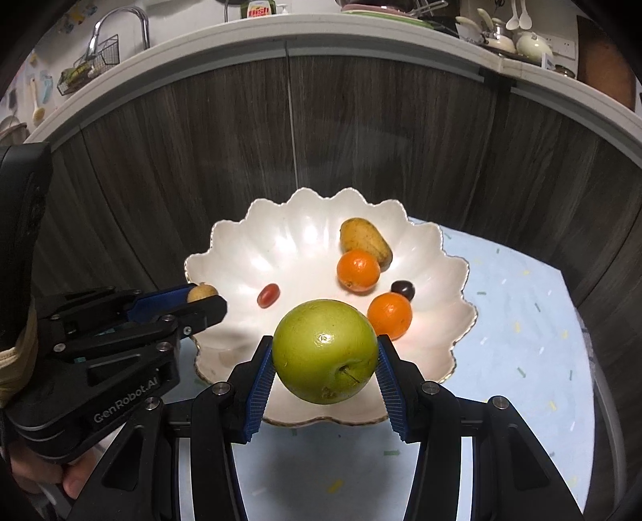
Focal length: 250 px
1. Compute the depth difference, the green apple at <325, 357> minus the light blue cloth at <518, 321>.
approximately -15 cm
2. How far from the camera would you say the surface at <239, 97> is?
approximately 30 cm
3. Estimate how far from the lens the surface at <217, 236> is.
approximately 26 cm
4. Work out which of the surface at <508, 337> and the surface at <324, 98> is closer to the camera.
the surface at <508, 337>
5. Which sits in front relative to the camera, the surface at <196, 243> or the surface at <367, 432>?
the surface at <367, 432>
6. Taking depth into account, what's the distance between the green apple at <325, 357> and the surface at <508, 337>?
approximately 27 cm
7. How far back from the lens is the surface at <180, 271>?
approximately 52 cm
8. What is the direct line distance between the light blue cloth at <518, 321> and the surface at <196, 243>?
approximately 58 cm
